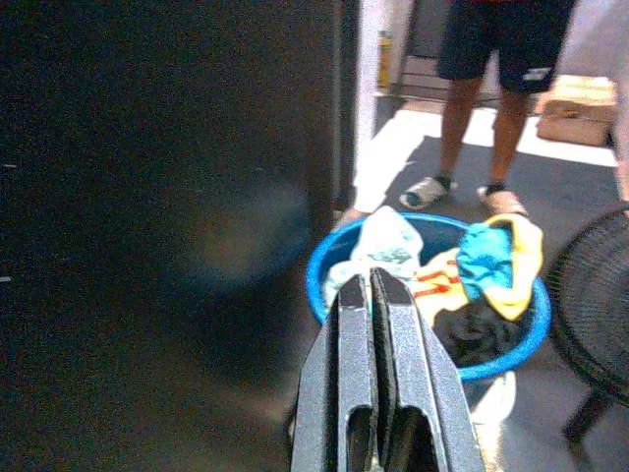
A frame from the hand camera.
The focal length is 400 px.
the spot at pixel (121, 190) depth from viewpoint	0.254 meters
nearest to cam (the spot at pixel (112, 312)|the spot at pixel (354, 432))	the spot at pixel (354, 432)
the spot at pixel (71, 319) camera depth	0.240 meters
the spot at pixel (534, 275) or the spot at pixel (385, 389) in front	the spot at pixel (385, 389)
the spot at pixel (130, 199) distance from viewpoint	0.263 meters
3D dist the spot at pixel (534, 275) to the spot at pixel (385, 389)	0.565 meters
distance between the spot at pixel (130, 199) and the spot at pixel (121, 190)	0.010 meters
